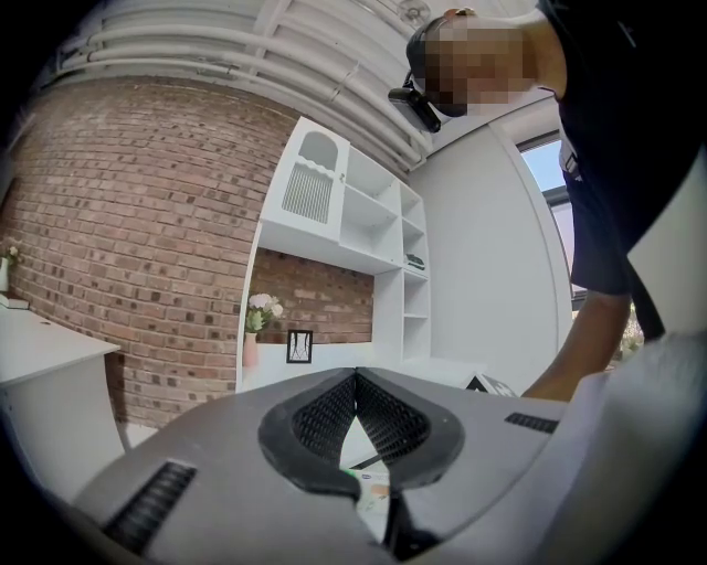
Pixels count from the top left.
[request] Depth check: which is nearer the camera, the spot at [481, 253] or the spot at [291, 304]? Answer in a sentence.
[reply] The spot at [291, 304] is closer.
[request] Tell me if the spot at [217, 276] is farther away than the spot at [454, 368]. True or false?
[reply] False.
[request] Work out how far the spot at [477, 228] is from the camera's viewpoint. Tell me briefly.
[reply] Close to 113.8 centimetres.
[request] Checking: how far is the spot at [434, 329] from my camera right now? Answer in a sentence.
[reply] The spot at [434, 329] sits about 129.2 centimetres away.
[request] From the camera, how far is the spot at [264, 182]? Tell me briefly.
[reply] Estimated at 82.3 centimetres.
